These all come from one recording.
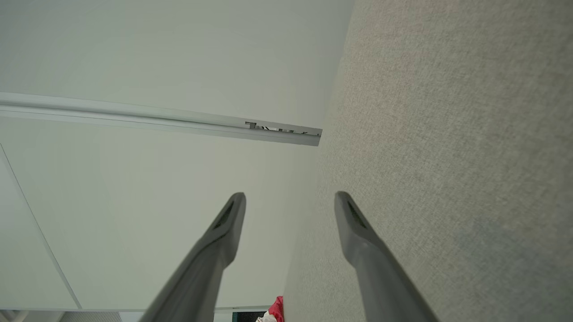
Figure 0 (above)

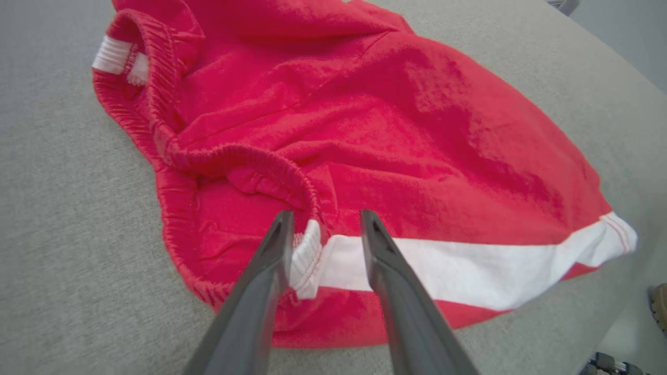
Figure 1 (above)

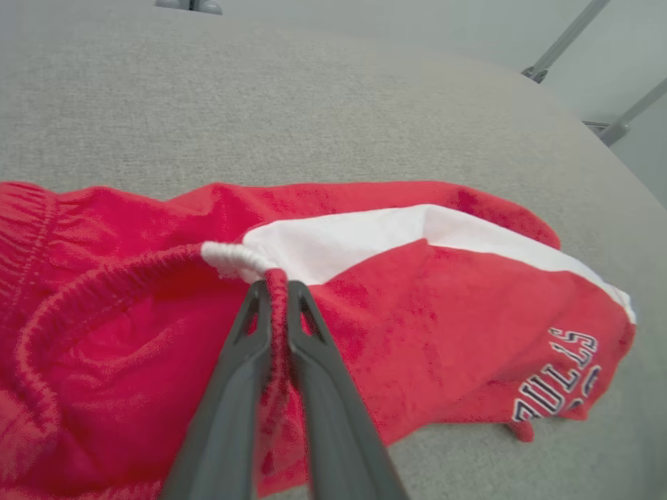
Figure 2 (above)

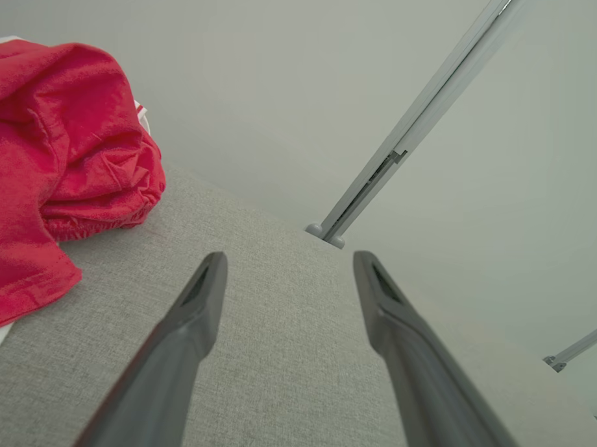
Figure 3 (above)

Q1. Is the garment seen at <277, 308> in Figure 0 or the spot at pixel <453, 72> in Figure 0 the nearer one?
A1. the spot at pixel <453, 72> in Figure 0

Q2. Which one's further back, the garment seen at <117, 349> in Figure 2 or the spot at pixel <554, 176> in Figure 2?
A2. the spot at pixel <554, 176> in Figure 2

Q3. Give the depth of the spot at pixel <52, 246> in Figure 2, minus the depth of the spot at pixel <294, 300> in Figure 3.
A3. -181 millimeters

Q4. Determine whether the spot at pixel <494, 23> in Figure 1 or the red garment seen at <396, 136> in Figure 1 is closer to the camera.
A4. the red garment seen at <396, 136> in Figure 1

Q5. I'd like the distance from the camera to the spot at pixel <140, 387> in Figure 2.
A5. ~110 millimeters

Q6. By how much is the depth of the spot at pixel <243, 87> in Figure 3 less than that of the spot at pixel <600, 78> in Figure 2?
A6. 641 millimeters

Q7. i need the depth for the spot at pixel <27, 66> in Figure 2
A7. ~179 millimeters

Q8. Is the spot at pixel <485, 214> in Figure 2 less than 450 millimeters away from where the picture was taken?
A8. yes

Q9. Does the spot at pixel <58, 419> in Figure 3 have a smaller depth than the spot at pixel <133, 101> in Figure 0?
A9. yes

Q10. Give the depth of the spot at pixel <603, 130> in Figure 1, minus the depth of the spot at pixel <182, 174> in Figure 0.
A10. -528 millimeters

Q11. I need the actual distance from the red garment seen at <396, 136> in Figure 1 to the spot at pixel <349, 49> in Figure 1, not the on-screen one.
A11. ~68 millimeters

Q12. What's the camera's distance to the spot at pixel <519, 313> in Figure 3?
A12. ~996 millimeters

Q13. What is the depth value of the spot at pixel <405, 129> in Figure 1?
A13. ~182 millimeters

